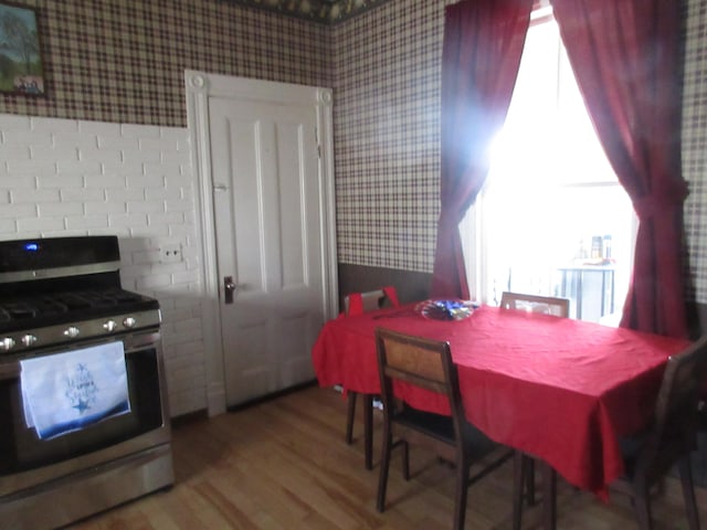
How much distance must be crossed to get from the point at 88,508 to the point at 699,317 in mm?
2825

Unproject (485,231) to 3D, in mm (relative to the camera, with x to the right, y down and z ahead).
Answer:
(782, -200, 3010)

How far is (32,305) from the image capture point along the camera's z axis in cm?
234

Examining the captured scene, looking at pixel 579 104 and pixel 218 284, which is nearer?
pixel 579 104

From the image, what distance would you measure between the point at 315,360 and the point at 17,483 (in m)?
1.37

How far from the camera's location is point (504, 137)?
2.94 meters

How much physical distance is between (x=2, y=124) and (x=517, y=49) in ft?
8.58

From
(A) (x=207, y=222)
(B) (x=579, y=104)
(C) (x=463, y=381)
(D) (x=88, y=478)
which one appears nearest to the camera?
(C) (x=463, y=381)

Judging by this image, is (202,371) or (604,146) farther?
(202,371)

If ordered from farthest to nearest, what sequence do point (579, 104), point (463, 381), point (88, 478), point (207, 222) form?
1. point (207, 222)
2. point (579, 104)
3. point (88, 478)
4. point (463, 381)

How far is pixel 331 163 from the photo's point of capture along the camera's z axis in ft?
12.6

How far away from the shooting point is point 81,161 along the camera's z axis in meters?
2.74

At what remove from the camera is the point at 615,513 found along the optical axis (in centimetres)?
221

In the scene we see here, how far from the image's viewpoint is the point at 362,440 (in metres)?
2.94

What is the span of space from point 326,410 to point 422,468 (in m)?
0.96

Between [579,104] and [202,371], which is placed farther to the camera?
[202,371]

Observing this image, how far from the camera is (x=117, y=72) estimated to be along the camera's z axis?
9.37 ft

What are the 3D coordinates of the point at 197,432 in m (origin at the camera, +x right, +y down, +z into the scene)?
(-0.97, 1.03, 3.14)

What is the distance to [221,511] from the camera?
7.64ft

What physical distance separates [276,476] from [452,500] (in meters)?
0.89

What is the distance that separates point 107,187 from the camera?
2.83 m

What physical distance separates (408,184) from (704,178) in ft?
5.41

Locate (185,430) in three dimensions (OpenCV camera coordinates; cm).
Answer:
(-105, 103, 317)
